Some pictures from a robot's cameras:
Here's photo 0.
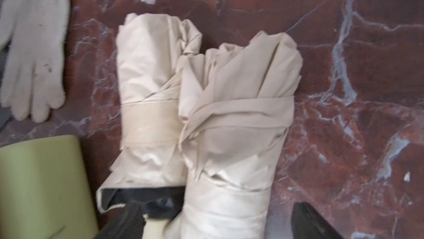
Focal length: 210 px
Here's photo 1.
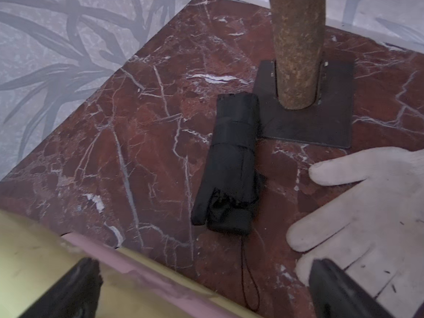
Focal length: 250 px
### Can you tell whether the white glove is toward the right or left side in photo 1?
right

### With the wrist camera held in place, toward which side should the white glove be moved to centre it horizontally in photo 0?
right

